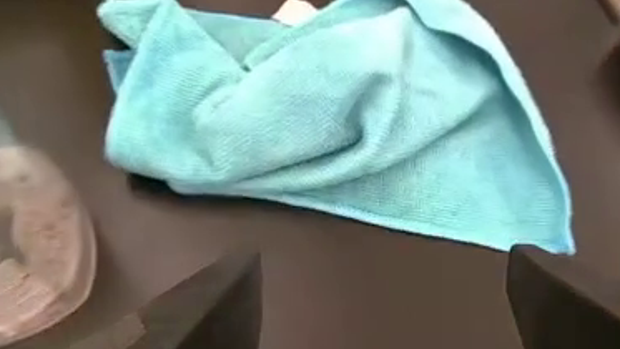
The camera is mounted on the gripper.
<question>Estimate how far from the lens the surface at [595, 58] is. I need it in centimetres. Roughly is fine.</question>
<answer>I'd say 31 centimetres.</answer>
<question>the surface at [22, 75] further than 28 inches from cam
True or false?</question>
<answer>false</answer>
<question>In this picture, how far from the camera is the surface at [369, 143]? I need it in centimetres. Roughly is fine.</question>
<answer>Close to 24 centimetres.</answer>
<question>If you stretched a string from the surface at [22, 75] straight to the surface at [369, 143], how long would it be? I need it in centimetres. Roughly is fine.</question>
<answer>My estimate is 19 centimetres.</answer>
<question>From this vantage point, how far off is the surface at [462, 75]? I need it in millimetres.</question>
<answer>276 millimetres from the camera.</answer>
